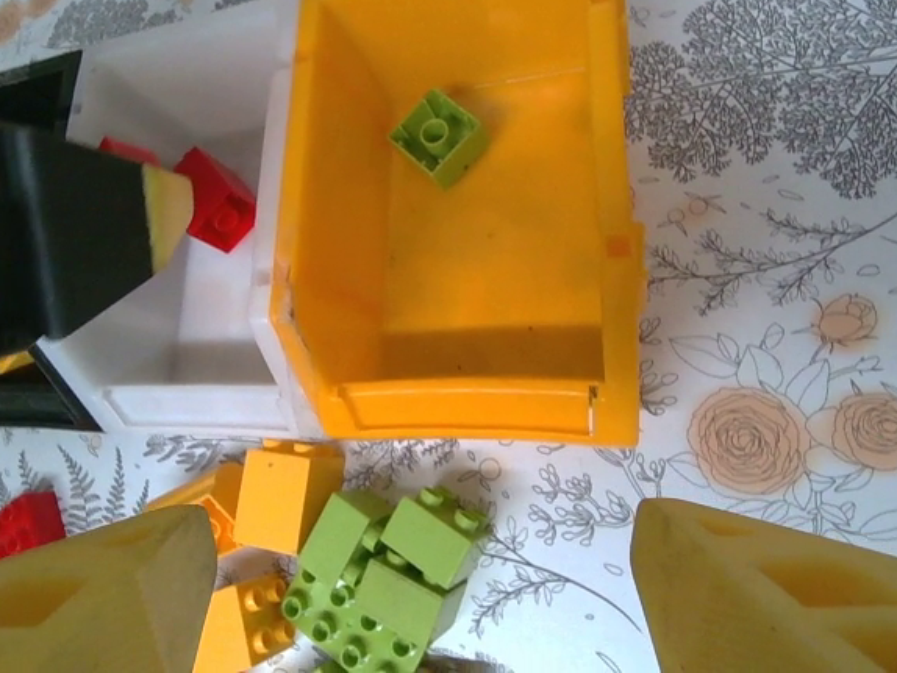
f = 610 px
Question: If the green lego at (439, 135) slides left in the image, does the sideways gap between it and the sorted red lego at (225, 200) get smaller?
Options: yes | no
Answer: yes

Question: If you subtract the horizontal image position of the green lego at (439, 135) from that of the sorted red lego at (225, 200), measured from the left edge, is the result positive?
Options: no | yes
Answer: no

